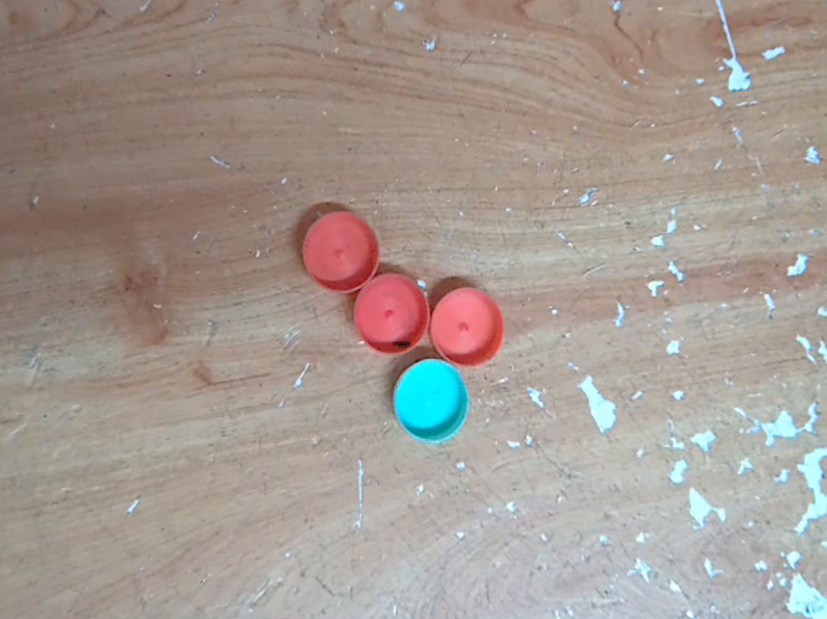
Q1. After rotating the image 360 degrees, is the orange cap seen at (x=467, y=327) on the left or right of the orange-red round plastic cap seen at (x=342, y=249)?
A1. right

Q2. If a tool sweeps the orange-red round plastic cap seen at (x=342, y=249) leftward in the camera image, does the orange-red round plastic cap seen at (x=342, y=249) get closer to the orange cap seen at (x=467, y=327)?
A2. no

